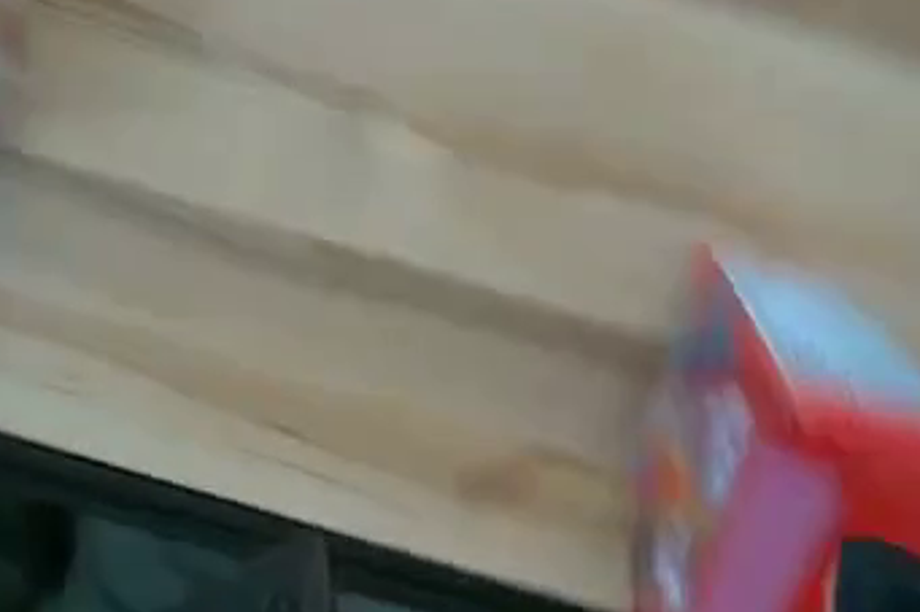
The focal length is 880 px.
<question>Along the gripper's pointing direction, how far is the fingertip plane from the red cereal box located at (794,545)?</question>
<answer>about 2.7cm</answer>
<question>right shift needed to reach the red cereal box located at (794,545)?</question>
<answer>yes</answer>
